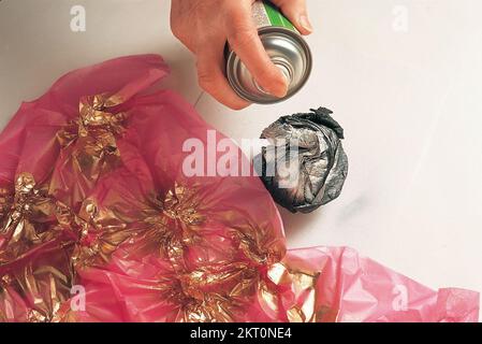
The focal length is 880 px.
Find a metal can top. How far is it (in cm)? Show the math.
Pixel: (281, 57)
Edges: (234, 89), (306, 44)
Size in the image = √((306 - 234)² + (89 - 44)²) = 85 px
True size ≈ 6.0 cm
Distance = focal length · true size / size in the image = 880 · 6.0 / 85 = 62.1 cm
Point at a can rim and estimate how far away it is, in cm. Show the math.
Pixel: (271, 99)
Edges: (234, 89), (308, 46)
Size in the image = √((308 - 234)² + (89 - 46)²) = 86 px
True size ≈ 6.1 cm
Distance = focal length · true size / size in the image = 880 · 6.1 / 86 = 62.4 cm
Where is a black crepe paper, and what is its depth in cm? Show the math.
Pixel: (305, 163)
Edges: (295, 212), (311, 110)
Size in the image = √((311 - 295)² + (212 - 110)²) = 103 px
True size ≈ 8.1 cm
Distance = focal length · true size / size in the image = 880 · 8.1 / 103 = 69.2 cm
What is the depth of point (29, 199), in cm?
68.2
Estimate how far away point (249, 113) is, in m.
0.757
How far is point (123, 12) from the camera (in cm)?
78.7
